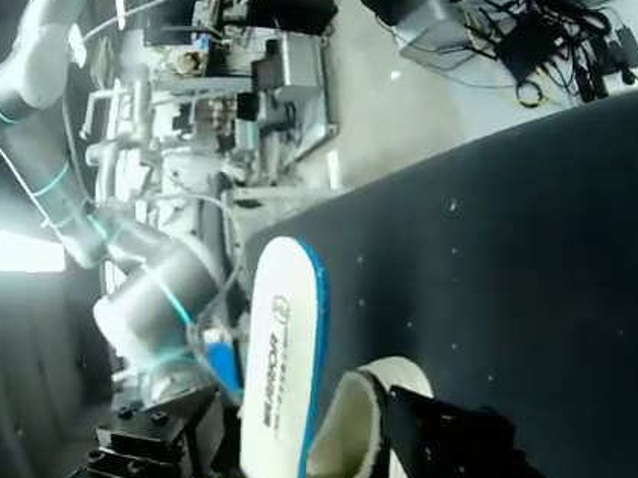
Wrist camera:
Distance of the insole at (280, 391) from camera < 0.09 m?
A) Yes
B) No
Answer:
B
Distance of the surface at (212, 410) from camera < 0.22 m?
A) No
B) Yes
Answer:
B
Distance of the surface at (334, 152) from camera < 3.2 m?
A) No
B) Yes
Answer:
B
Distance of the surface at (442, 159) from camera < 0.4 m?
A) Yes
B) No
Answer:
A
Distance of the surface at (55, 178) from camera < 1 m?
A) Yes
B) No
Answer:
A
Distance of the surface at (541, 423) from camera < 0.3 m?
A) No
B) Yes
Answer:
B
